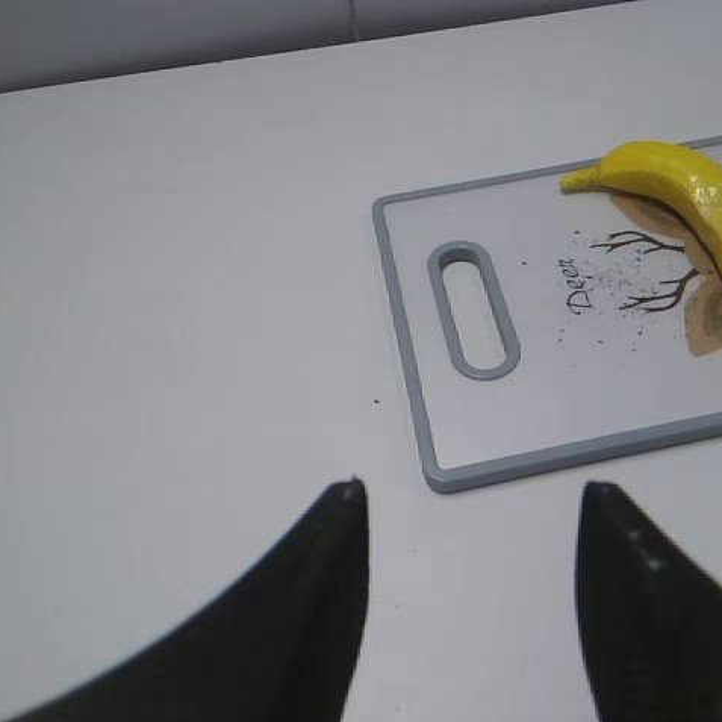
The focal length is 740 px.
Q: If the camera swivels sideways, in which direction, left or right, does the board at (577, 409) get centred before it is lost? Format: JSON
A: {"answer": "right"}
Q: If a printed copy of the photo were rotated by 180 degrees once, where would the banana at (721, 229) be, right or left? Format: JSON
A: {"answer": "left"}
